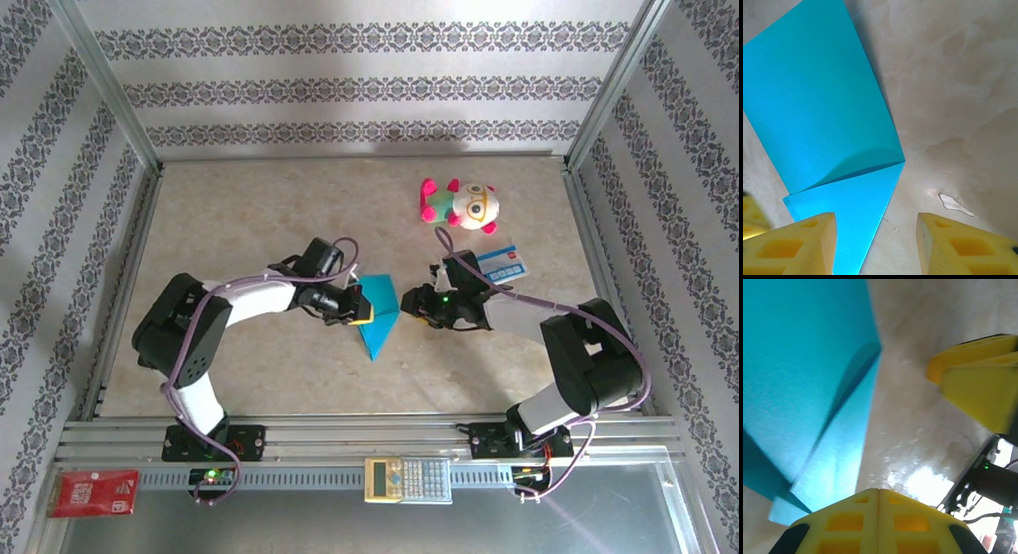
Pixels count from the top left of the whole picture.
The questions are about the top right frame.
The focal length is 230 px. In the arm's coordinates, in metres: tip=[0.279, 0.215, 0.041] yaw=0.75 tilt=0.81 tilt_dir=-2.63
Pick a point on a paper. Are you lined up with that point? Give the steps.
Paper: at (814, 105)
Spot straight below the gripper: (921, 195)
Gap right in the image ≈ -0.065 m
Gap up in the image ≈ 0.040 m
Image right, in the arm's axes = (cos(yaw), sin(yaw)) = (cos(0.75), sin(0.75)) = (0.732, 0.682)
Image up, in the arm's axes = (-sin(yaw), cos(yaw)) = (-0.682, 0.732)
Move = gap right · image right + gap up · image up = -0.065 · (0.732, 0.682) + 0.040 · (-0.682, 0.732) = (-0.075, -0.015) m
Goal = tip + move = (0.279, 0.215) + (-0.075, -0.015) = (0.204, 0.200) m
Distance to move = √((-0.075)² + (-0.015)²) = 0.076 m
Lined up (within 0.02 m)? 0.076 ≥ 0.02, so no
